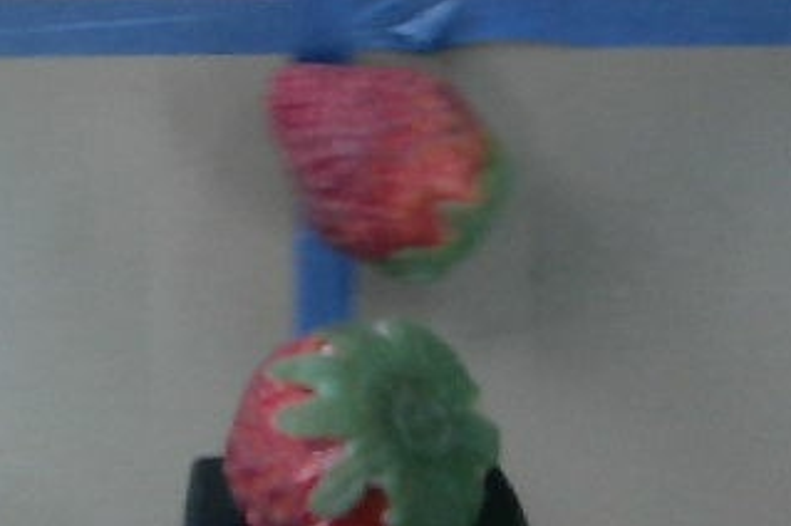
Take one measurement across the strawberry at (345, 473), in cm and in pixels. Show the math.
Actual size ≈ 3.1 cm
Opposite edges: (246, 521), (477, 412)
Size in pixels = √((477 - 246)² + (521 - 412)²) = 255 px
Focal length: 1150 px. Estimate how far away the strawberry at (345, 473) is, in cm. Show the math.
Depth = focal length × actual size / size in pixels = 1150 × 3.1 / 255 = 14.0 cm
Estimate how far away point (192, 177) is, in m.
0.19
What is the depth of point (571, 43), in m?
0.20
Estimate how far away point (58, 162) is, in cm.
19.2
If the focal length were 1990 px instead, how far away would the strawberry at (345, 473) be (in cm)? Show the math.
Depth = focal length × actual size / size in pixels = 1990 × 3.1 / 255 = 24.2 cm
